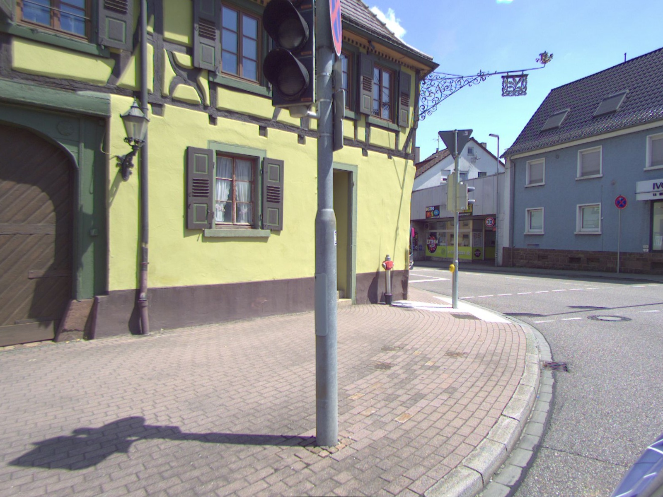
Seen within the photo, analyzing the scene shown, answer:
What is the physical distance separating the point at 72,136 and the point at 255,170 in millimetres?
3136

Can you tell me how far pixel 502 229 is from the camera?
26.1 meters

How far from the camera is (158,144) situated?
6805 mm

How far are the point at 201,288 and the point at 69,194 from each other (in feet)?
8.12

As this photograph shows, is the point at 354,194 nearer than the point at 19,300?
No

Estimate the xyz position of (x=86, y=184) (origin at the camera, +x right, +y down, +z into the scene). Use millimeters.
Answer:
(-3726, -930, 6232)

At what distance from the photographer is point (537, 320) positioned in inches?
339

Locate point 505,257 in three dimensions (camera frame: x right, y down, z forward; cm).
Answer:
(1091, 53, 2590)

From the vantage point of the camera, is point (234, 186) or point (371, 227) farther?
point (371, 227)

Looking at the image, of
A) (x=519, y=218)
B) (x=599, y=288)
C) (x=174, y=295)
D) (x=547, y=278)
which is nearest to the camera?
(x=174, y=295)

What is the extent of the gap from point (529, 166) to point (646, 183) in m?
7.05

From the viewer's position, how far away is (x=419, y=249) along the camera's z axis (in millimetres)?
37424

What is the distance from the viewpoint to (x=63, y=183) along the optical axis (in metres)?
6.22

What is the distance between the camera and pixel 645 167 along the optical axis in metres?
18.1

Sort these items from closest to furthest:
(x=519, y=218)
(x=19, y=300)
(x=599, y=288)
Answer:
(x=19, y=300) < (x=599, y=288) < (x=519, y=218)

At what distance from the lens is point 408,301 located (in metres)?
10.6

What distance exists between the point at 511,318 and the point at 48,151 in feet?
29.5

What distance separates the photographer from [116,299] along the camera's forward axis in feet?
21.0

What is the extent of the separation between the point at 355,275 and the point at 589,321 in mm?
4963

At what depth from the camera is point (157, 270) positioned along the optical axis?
6.86 m

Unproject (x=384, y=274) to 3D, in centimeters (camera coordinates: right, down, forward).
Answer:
(137, 65, 1061)

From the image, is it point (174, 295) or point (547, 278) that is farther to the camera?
point (547, 278)

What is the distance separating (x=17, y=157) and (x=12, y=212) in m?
0.77
